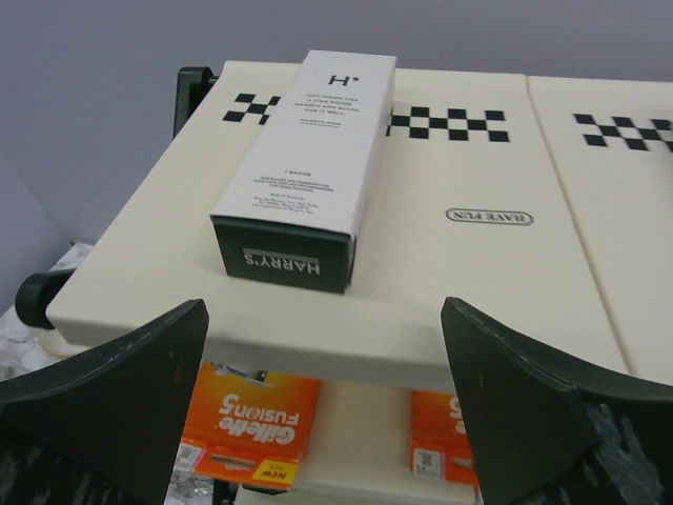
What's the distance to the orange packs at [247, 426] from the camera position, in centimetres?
31.3 cm

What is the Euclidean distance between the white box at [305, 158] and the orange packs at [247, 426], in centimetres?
22.4 cm

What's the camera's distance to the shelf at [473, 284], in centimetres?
17.7 cm

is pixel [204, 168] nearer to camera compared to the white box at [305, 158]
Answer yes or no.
No

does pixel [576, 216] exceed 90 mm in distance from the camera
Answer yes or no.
Yes

